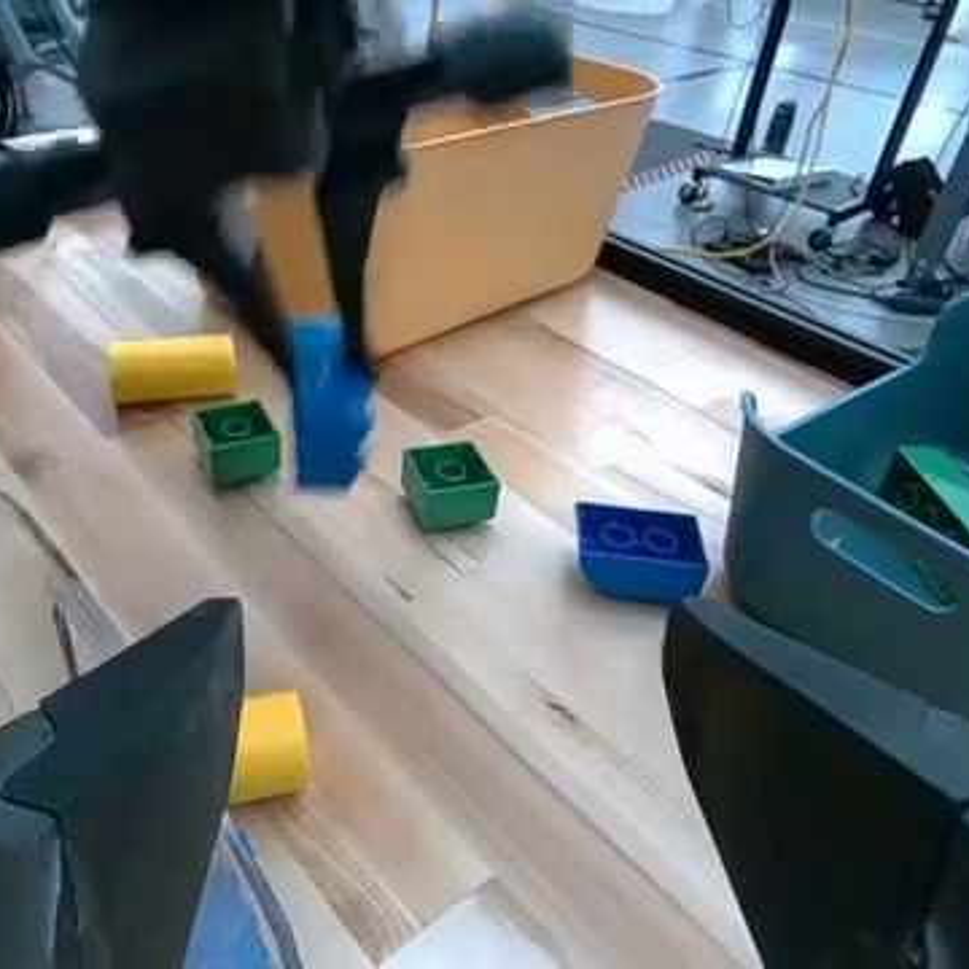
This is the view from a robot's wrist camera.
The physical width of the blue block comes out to 0.047 meters.
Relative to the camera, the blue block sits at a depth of 0.328 meters.
